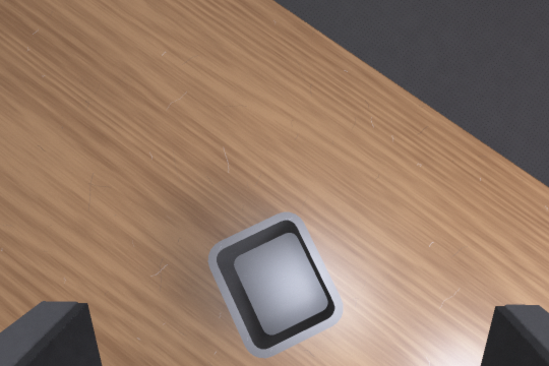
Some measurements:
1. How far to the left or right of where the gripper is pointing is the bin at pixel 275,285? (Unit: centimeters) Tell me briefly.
Something like 2.2 cm to the left.
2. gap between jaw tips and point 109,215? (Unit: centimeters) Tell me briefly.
Approximately 37.8 cm.
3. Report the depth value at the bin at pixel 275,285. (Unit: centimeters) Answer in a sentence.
The camera is 37.8 cm from the bin at pixel 275,285.
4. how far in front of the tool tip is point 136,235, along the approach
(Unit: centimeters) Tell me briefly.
About 30.1 cm, forward only.
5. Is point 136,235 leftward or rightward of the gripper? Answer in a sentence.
I'd say left.
